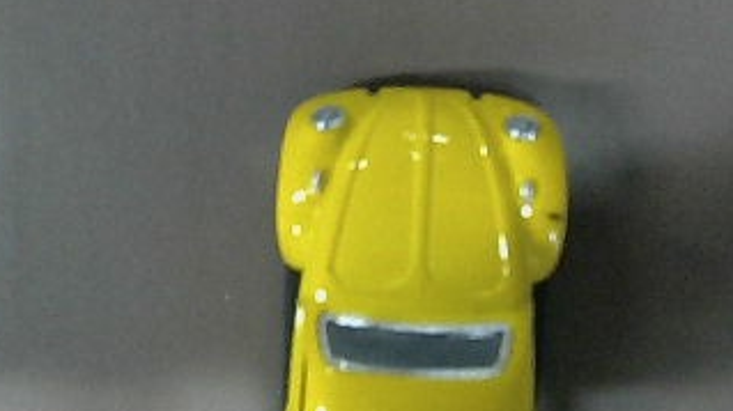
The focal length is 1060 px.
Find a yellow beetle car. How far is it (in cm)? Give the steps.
Position in the image: (419, 212)
Endpoints: (289, 376), (535, 378)
Apparent span = √((535 − 289)² + (378 − 376)²) = 246 px
Physical span ≈ 4.0 cm
Depth = focal length × physical span / apparent span = 1060 × 4.0 / 246 = 17.2 cm
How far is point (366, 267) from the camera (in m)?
0.168
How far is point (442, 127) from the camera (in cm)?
17.2
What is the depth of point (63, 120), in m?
0.197
